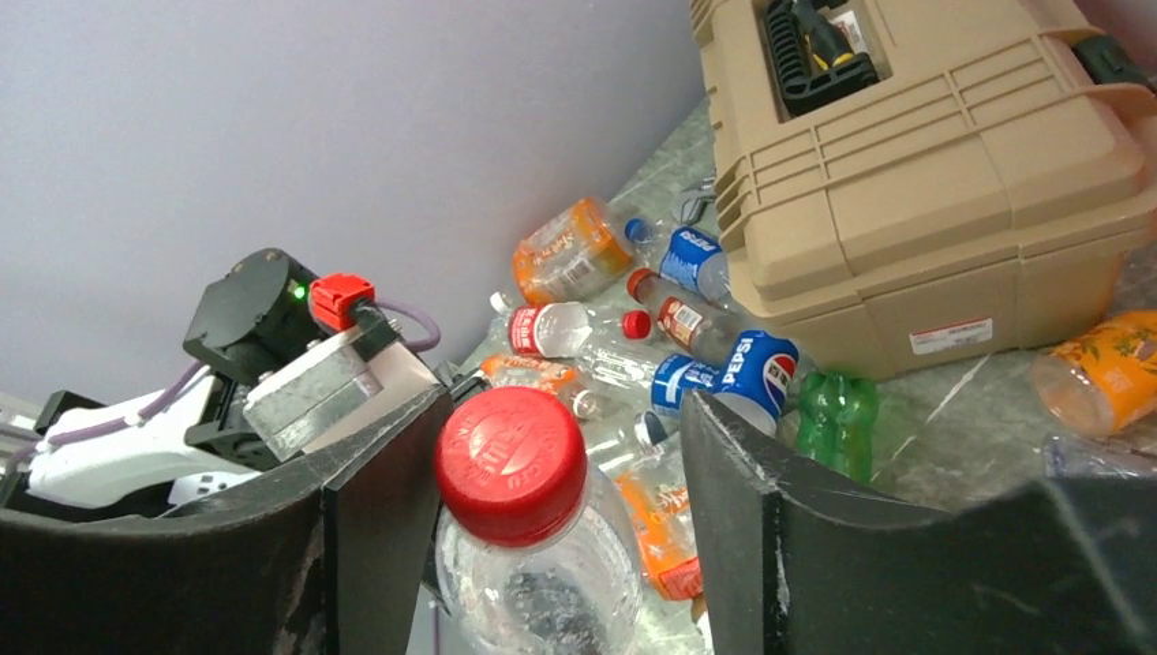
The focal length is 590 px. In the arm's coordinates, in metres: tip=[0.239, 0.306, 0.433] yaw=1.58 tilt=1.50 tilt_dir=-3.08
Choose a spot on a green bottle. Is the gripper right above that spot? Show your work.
Green bottle: pixel (837, 396)
Spot straight below the gripper: (804, 563)
Gap right in the image ≈ 0.012 m
Gap up in the image ≈ 0.158 m
Image right, in the arm's axes = (cos(yaw), sin(yaw)) = (cos(1.58), sin(1.58)) = (-0.009, 1.000)
Image up, in the arm's axes = (-sin(yaw), cos(yaw)) = (-1.000, -0.009)
Move = gap right · image right + gap up · image up = 0.012 · (-0.009, 1.000) + 0.158 · (-1.000, -0.009) = (-0.158, 0.011) m
Goal = tip + move = (0.239, 0.306) + (-0.158, 0.011) = (0.081, 0.317) m
Distance to move = √((-0.158)² + 0.011²) = 0.158 m
Lined up (within 0.02 m)? 0.158 ≥ 0.02, so no
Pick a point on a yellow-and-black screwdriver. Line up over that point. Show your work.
Yellow-and-black screwdriver: pixel (830, 47)
Spot straight below the gripper: (804, 563)
Gap right in the image ≈ 0.095 m
Gap up in the image ≈ 0.347 m
Image right, in the arm's axes = (cos(yaw), sin(yaw)) = (cos(1.58), sin(1.58)) = (-0.009, 1.000)
Image up, in the arm's axes = (-sin(yaw), cos(yaw)) = (-1.000, -0.009)
Move = gap right · image right + gap up · image up = 0.095 · (-0.009, 1.000) + 0.347 · (-1.000, -0.009) = (-0.348, 0.092) m
Goal = tip + move = (0.239, 0.306) + (-0.348, 0.092) = (-0.109, 0.398) m
Distance to move = √((-0.348)² + 0.092²) = 0.360 m
Lined up before the move (within 0.02 m)? 0.360 ≥ 0.02, so no
